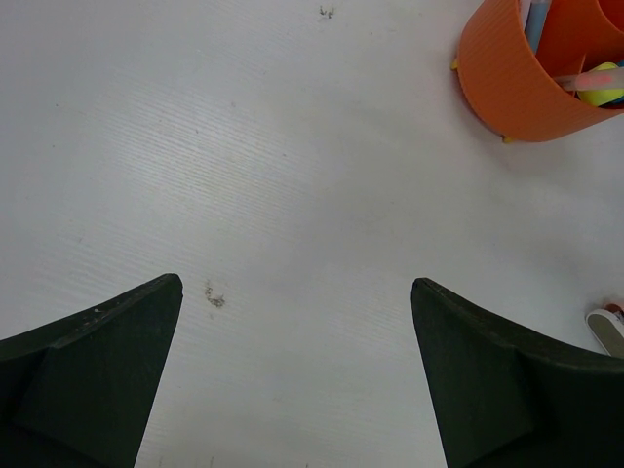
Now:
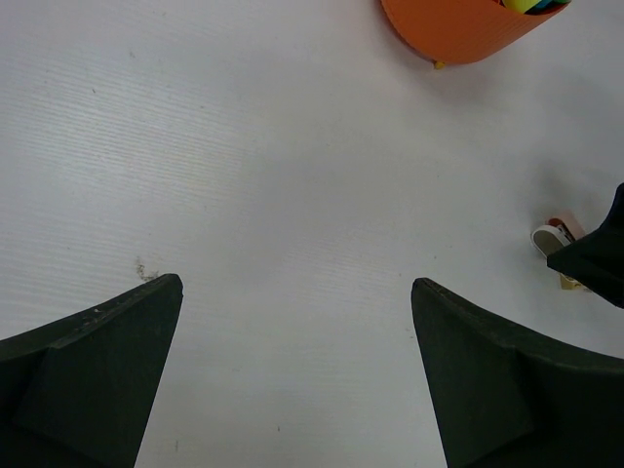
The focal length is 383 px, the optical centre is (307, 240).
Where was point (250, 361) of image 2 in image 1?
[290, 393]
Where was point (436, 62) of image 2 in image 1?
[505, 137]
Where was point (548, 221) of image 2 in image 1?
[605, 306]
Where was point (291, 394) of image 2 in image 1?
[323, 433]
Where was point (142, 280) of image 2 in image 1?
[208, 301]
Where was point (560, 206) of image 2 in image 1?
[618, 292]
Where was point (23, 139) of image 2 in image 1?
[134, 166]
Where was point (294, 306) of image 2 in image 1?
[339, 348]
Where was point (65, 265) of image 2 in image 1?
[147, 277]
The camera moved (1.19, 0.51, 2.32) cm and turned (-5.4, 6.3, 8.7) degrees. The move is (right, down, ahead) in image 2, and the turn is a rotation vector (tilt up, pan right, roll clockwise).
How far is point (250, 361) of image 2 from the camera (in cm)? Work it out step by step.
Match in image 1: (290, 393)
Lens distortion: small
Without the rotation = (290, 393) rotated by (5.4, -6.3, -8.7) degrees = (269, 358)
Shift in x = 269 − 250 = 19 px
Pixels from centre = 269 − 307 = -38 px
Depth = (focal length × move right − pixels from centre × move ahead) / shift = (383 × 1.19 − (-38) × 2.32) / 19 = (455.77 − (-88.16)) / 19 = 543.93 / 19 = 28.6 cm
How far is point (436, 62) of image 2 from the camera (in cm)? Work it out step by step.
Match in image 1: (505, 137)
Lens distortion: small
Without the rotation = (505, 137) rotated by (5.4, -6.3, -8.7) degrees = (440, 78)
Shift in y = 78 − 62 = 16 px
Pixels from centre = 78 − 240 = -162 px
Depth = (focal length × move down − pixels from centre × move ahead) / shift = (383 × 0.51 − (-162) × 2.32) / 16 = (195.33 − (-375.84)) / 16 = 571.17 / 16 = 35.7 cm
